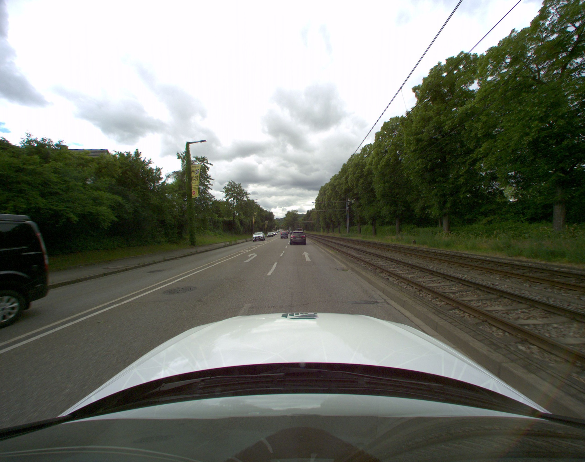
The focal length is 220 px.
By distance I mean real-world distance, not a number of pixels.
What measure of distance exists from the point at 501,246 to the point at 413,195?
606 inches

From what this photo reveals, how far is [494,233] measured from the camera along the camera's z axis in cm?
1480

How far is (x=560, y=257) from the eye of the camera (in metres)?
8.24

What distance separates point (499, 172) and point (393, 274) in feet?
39.5

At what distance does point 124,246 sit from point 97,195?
19.4 feet

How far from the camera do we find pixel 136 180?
16279 mm

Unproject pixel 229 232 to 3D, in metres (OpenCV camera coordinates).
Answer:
(-15.21, 0.69, 49.31)

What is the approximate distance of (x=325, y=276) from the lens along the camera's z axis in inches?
285

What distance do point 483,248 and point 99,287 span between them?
671 inches

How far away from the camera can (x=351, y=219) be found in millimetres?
49585

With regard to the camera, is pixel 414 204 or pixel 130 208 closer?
pixel 130 208

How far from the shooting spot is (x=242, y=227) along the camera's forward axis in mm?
56402

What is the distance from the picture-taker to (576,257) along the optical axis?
299 inches

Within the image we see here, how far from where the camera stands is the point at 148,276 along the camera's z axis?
843 cm

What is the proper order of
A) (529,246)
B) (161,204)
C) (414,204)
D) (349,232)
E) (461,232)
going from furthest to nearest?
(349,232) > (414,204) > (461,232) > (161,204) > (529,246)

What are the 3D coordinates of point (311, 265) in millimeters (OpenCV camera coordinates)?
(666, 1573, 9836)

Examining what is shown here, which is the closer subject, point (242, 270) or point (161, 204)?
point (242, 270)

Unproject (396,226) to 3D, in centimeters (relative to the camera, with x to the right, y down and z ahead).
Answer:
(1242, -39, 2715)

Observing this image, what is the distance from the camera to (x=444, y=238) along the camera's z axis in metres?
17.0

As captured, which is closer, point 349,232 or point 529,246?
point 529,246

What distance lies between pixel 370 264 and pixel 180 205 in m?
15.7

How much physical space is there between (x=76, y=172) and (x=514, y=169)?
23466mm

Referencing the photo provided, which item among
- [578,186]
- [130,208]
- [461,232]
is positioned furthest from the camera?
[461,232]
